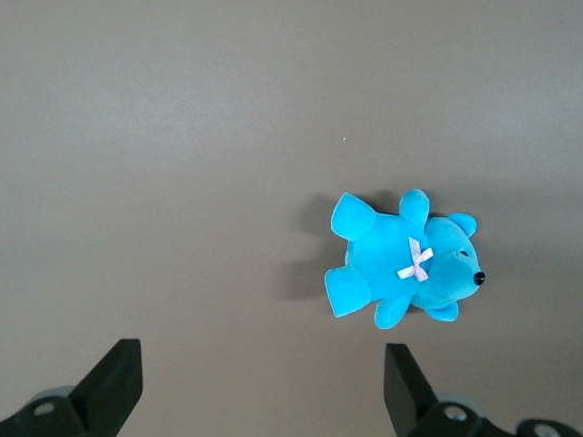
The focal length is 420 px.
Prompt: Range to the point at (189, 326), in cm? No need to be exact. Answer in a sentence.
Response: It's about 58 cm away.

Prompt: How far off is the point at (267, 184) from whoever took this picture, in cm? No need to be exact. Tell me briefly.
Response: 55 cm.

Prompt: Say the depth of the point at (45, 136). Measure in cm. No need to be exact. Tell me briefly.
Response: Roughly 54 cm.

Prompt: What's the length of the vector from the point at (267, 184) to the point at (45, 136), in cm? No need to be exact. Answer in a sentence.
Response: They're about 30 cm apart.

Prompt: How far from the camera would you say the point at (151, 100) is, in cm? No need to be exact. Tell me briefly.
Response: Depth: 53 cm.

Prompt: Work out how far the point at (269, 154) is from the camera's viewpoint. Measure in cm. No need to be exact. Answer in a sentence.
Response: That's 54 cm.

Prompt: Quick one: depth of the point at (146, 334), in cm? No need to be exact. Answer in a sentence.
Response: The depth is 60 cm.

